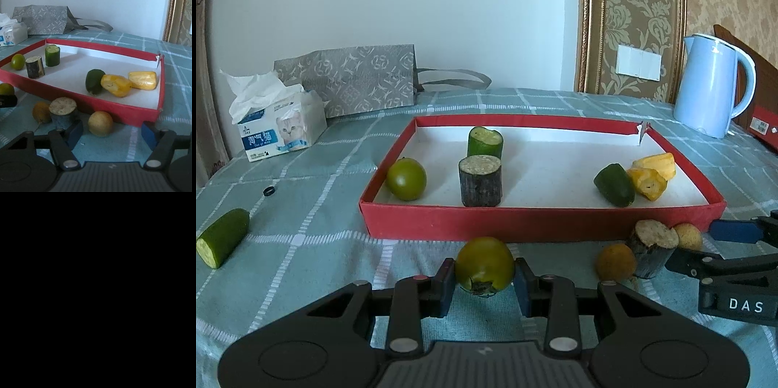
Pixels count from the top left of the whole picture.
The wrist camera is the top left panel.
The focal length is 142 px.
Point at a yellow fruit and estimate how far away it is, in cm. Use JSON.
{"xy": [100, 123], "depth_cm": 14.8}
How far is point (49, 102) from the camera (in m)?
0.198
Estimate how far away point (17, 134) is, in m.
0.142
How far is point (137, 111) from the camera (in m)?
0.156
